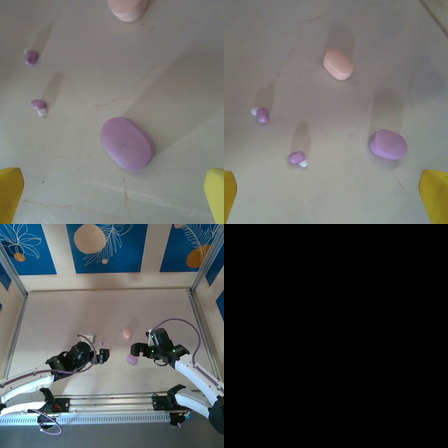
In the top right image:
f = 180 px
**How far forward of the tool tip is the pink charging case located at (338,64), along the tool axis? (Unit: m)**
Estimated 0.251 m.

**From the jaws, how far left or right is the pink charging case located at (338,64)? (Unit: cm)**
Approximately 2.1 cm to the right.

